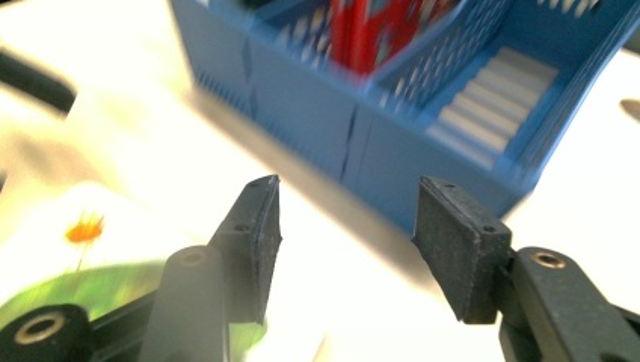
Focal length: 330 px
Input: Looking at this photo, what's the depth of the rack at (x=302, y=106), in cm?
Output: Approximately 20.0 centimetres.
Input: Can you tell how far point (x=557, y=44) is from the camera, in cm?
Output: It's about 31.7 centimetres away.
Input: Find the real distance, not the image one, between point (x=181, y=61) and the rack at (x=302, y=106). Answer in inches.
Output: Looks like 7.1 inches.
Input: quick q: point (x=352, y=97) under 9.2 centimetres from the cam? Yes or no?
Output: No
